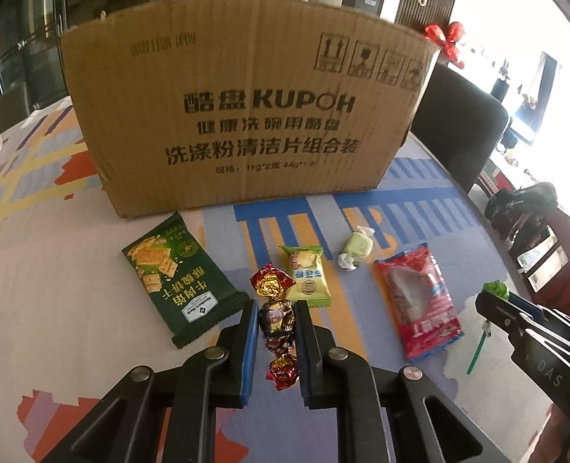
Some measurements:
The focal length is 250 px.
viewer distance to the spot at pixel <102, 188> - 185 millimetres
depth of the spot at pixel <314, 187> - 197 millimetres
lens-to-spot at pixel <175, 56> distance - 87 millimetres
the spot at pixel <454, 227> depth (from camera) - 217 millimetres
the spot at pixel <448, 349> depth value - 138 millimetres
